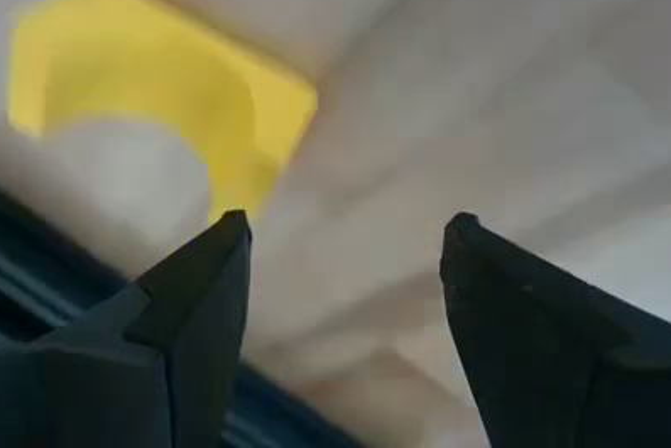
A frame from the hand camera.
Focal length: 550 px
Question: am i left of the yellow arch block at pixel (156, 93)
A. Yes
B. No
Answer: B

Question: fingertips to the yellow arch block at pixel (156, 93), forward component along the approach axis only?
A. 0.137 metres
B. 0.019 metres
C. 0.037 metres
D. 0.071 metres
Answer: C

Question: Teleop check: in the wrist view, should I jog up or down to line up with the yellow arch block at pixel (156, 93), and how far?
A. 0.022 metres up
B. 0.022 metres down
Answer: A

